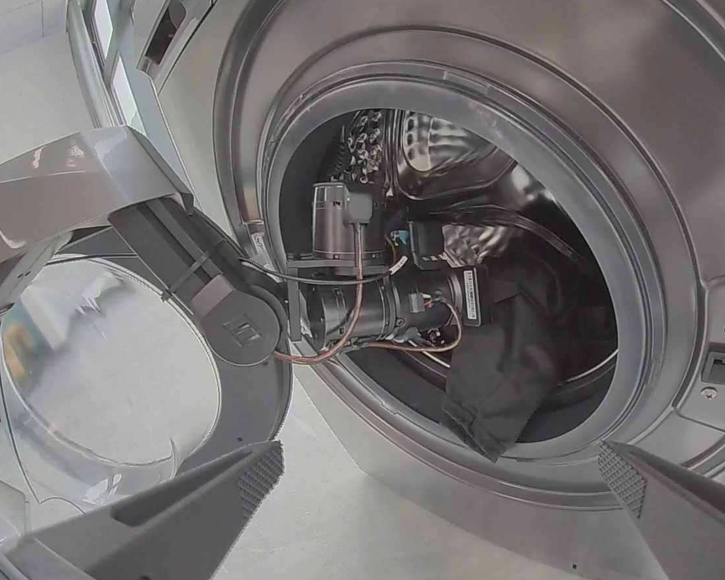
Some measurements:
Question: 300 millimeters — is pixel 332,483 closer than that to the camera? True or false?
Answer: false

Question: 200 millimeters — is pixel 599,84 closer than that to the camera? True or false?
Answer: true

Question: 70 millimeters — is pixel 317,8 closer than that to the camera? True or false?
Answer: false

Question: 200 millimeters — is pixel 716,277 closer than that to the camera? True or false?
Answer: true

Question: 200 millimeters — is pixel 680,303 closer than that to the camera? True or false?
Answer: true

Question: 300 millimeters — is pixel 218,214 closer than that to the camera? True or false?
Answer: false

